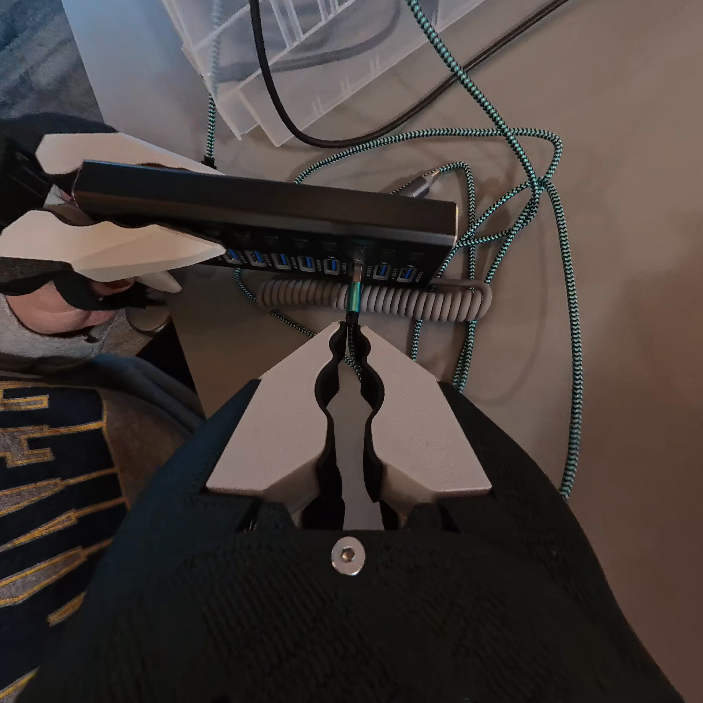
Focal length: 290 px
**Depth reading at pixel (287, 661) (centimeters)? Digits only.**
4

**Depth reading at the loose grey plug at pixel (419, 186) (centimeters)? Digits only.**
18

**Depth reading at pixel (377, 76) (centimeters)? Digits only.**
21

